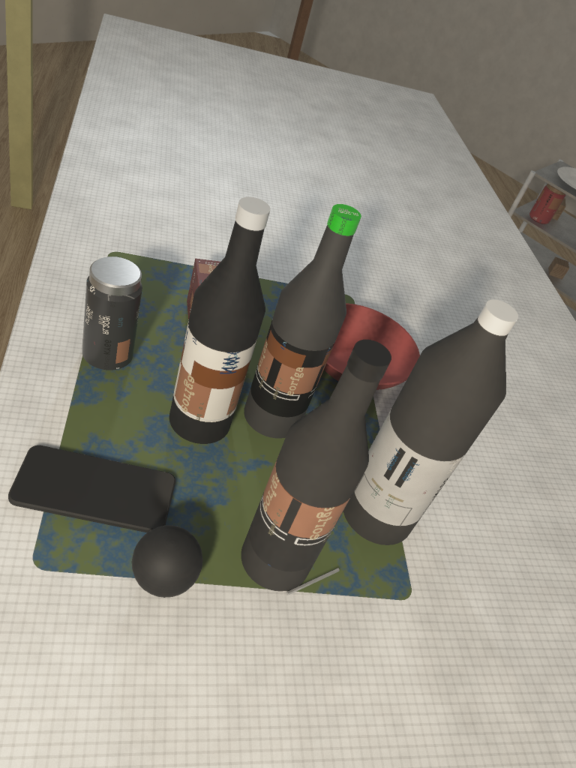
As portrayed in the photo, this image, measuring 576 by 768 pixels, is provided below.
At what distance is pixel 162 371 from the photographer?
2.807ft

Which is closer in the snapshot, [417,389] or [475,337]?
[475,337]

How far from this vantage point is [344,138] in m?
1.546

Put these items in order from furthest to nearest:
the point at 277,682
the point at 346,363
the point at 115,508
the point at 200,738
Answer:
the point at 346,363, the point at 115,508, the point at 277,682, the point at 200,738

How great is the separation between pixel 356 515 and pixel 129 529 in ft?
0.817

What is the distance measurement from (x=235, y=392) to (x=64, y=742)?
0.371 m

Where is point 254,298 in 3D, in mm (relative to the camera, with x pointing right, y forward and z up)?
(-34, 664, 85)

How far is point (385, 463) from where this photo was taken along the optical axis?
26.86 inches

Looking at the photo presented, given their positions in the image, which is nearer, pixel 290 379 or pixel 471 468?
pixel 290 379

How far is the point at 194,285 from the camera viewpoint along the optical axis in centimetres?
90.7

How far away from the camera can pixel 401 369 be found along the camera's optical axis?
951 mm

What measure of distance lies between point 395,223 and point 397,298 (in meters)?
0.259

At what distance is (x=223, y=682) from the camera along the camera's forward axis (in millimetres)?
600

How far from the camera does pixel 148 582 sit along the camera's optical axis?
60.4cm

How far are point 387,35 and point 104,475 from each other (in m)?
4.221

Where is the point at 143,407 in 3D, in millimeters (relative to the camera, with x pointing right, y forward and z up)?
(-175, 804, -29)

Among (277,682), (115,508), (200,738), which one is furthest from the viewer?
(115,508)

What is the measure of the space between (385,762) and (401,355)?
0.543 meters

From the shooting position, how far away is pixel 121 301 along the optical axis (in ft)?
2.473

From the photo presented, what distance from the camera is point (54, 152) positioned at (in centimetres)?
282.1

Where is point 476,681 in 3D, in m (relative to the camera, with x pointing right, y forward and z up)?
(0.190, 0.665, -0.299)

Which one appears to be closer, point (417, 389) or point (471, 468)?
point (417, 389)

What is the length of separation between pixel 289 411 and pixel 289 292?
0.156 m
